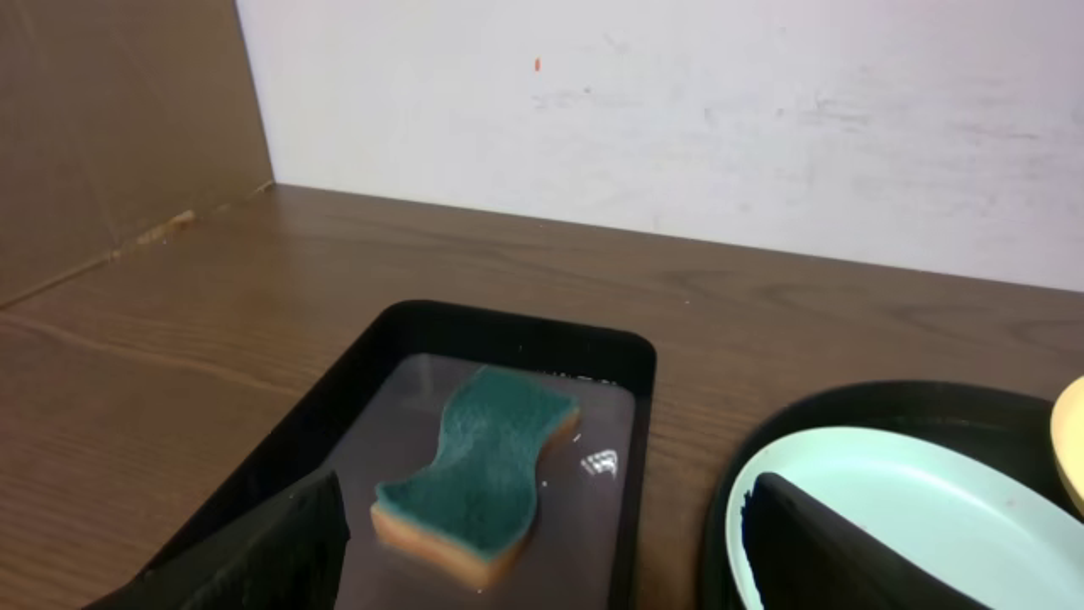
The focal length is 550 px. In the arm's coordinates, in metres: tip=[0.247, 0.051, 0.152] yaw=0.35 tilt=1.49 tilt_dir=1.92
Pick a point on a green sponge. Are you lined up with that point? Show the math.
Green sponge: pixel (453, 514)
Where the gripper would land if lowered straight down: below the image
Gap right in the image ≈ -0.036 m
Gap up in the image ≈ 0.102 m
Image right, in the arm's axes = (cos(yaw), sin(yaw)) = (cos(0.35), sin(0.35)) = (0.939, 0.343)
Image up, in the arm's axes = (-sin(yaw), cos(yaw)) = (-0.343, 0.939)
Move = gap right · image right + gap up · image up = -0.036 · (0.939, 0.343) + 0.102 · (-0.343, 0.939) = (-0.069, 0.083) m
Goal = tip + move = (0.247, 0.051) + (-0.069, 0.083) = (0.178, 0.134) m
Length of the move = √((-0.069)² + 0.083²) = 0.108 m
Lined up (within 0.02 m)? 0.108 ≥ 0.02, so no
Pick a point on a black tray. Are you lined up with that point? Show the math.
Black tray: pixel (988, 422)
Where the gripper would land if lowered straight down: below the image
Gap right in the image ≈ 0.290 m
Gap up in the image ≈ 0.196 m
Image right, in the arm's axes = (cos(yaw), sin(yaw)) = (cos(0.35), sin(0.35)) = (0.939, 0.343)
Image up, in the arm's axes = (-sin(yaw), cos(yaw)) = (-0.343, 0.939)
Move = gap right · image right + gap up · image up = 0.290 · (0.939, 0.343) + 0.196 · (-0.343, 0.939) = (0.205, 0.284) m
Goal = tip + move = (0.247, 0.051) + (0.205, 0.284) = (0.452, 0.335) m
Length of the move = √(0.205² + 0.284²) = 0.350 m
Lined up (within 0.02 m)? 0.350 ≥ 0.02, so no
